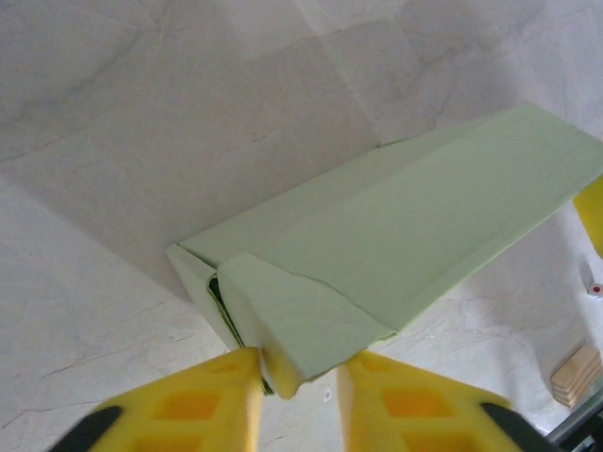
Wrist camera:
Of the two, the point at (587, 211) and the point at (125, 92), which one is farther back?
That would be the point at (125, 92).
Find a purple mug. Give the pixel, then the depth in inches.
I don't see a purple mug.
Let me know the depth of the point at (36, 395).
Around 6.6 inches.
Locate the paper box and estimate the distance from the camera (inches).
(415, 216), 4.5 inches
